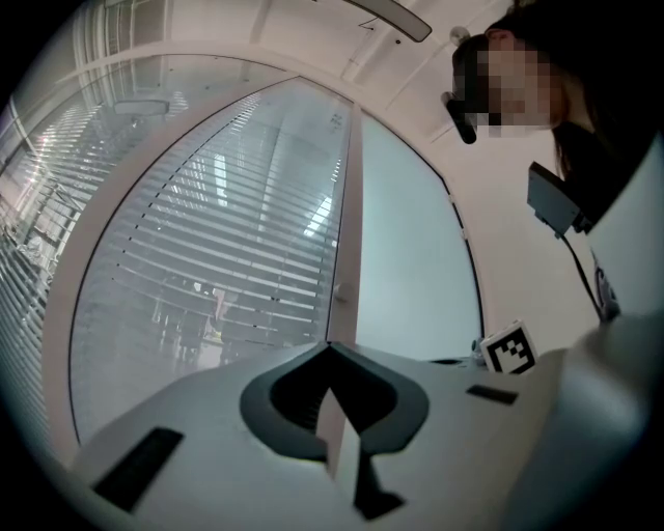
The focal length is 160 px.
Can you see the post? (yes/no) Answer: Yes
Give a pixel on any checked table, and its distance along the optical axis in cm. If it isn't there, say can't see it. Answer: can't see it
